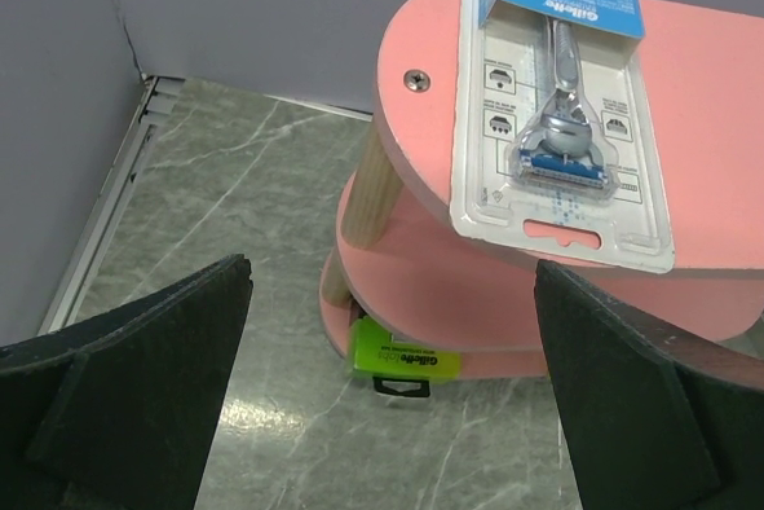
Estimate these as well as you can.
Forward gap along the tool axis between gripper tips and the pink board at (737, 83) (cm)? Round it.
17
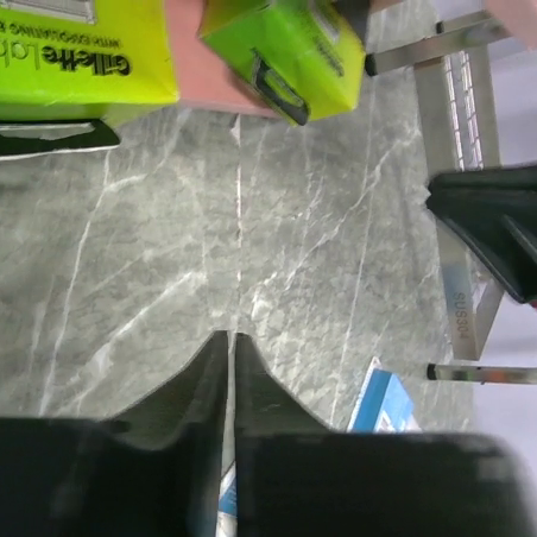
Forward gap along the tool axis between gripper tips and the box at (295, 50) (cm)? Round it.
19
